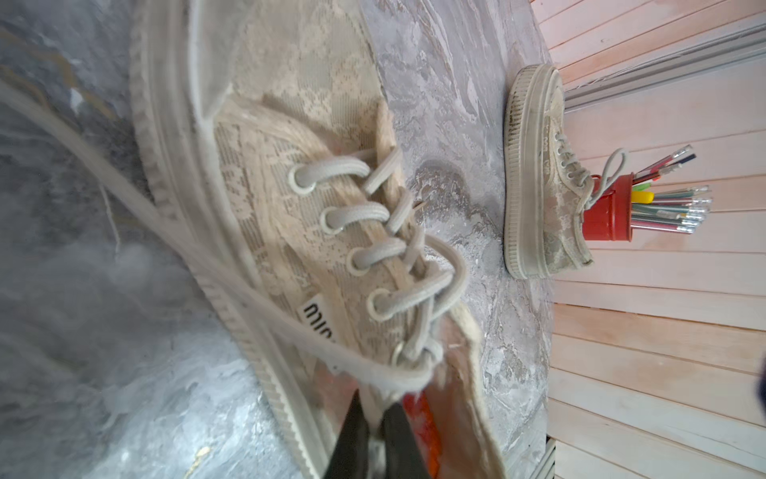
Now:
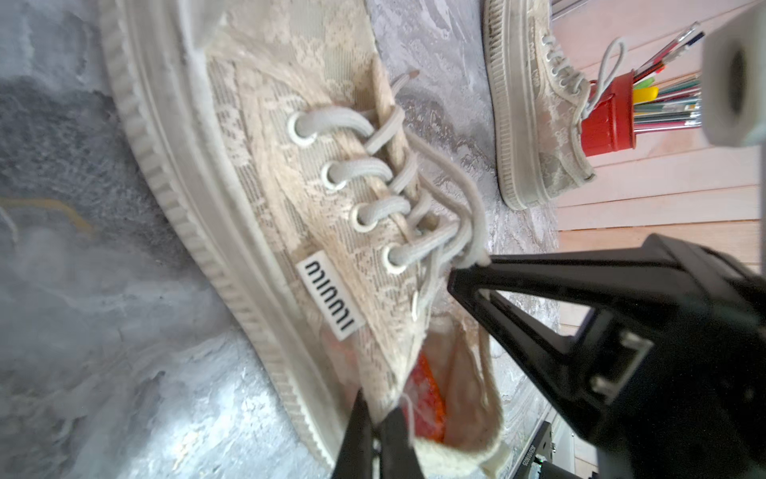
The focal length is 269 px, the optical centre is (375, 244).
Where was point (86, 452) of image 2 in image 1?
[120, 447]
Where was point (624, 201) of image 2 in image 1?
[618, 286]
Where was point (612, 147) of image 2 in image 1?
[610, 237]
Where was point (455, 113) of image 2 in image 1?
[473, 185]
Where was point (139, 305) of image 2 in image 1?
[192, 320]
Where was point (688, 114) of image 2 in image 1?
[680, 221]
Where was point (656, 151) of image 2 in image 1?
[650, 245]
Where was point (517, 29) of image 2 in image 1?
[534, 124]
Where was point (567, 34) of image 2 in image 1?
[576, 127]
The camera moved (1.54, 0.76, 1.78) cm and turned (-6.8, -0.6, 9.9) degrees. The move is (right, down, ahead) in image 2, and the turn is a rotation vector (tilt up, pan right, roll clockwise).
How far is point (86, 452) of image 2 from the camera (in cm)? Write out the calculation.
Match in image 1: (120, 447)
Lens distortion: small, but non-square pixels can throw off triangulation
Depth by eye ≈ 8.6 cm
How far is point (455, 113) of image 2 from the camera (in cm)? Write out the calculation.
Match in image 1: (473, 185)
Lens distortion: small, but non-square pixels can throw off triangulation
Depth by eye ≈ 25.2 cm
